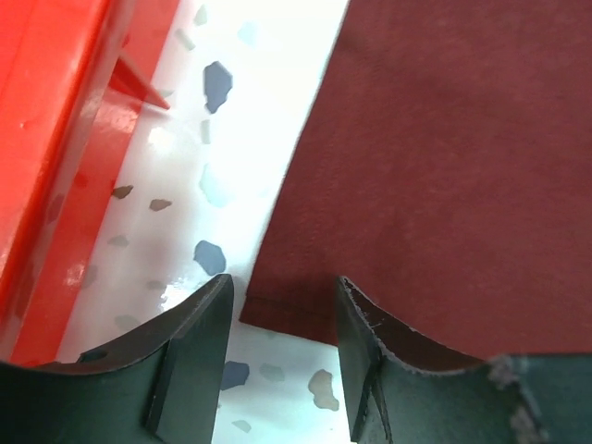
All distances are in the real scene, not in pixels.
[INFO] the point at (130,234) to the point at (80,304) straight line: 3.6 centimetres
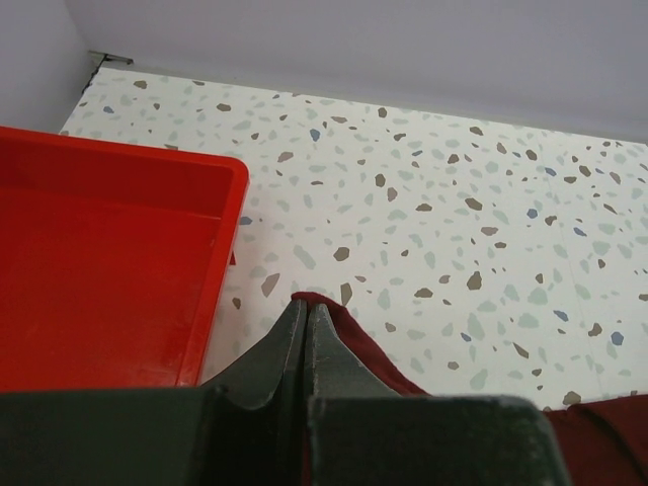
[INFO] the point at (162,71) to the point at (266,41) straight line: 15.4 centimetres
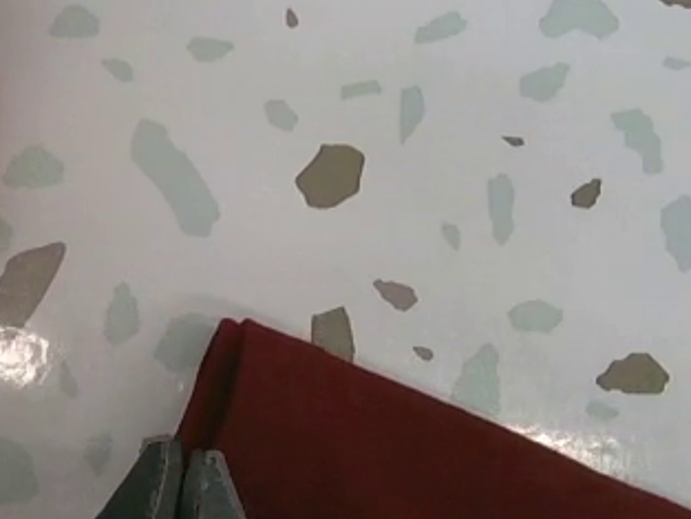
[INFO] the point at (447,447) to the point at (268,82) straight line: 9.9 centimetres
